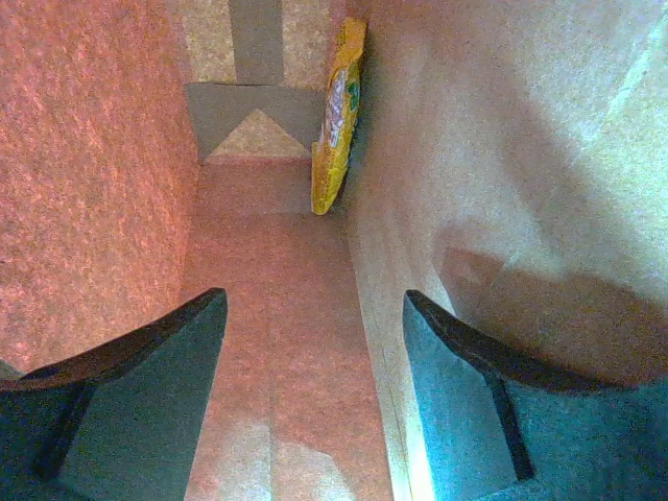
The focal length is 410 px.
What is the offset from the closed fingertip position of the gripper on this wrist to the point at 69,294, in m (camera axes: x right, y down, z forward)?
(-0.095, -0.001, 0.006)

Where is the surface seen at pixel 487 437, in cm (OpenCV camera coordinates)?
(2.8, 3.4, 7.2)

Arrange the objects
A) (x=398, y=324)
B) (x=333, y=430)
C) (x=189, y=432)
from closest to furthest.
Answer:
(x=189, y=432) < (x=398, y=324) < (x=333, y=430)

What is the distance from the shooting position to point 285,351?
0.25 metres

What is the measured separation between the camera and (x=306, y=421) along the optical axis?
0.23 meters

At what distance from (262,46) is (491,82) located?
0.21 meters

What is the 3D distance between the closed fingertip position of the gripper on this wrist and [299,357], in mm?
115

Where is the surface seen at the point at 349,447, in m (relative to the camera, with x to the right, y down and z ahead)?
(0.010, 0.111, 0.224)

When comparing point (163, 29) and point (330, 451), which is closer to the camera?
point (330, 451)

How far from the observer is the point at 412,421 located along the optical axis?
7.42 inches

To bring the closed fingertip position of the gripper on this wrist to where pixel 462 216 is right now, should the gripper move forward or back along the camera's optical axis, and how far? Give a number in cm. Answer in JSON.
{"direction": "back", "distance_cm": 1.9}

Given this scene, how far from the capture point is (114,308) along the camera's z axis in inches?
7.53

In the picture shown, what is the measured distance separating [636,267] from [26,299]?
0.17 m

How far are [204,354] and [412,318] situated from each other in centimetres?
6.7

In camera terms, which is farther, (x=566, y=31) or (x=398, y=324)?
(x=398, y=324)

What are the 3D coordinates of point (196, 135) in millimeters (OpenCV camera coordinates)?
(-106, -89, 319)

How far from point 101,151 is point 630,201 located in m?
0.19

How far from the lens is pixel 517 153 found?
100 mm

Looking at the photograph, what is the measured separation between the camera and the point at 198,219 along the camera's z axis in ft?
1.03

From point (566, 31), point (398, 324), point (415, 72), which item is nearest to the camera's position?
point (566, 31)

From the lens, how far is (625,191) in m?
0.07

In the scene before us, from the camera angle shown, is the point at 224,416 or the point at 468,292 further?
the point at 224,416

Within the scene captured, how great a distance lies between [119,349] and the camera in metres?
0.09

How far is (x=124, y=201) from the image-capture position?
0.20 metres

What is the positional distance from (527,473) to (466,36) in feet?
0.38

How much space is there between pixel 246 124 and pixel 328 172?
0.300 feet

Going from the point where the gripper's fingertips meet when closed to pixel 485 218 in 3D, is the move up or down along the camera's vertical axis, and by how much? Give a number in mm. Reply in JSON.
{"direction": "up", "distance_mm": 28}
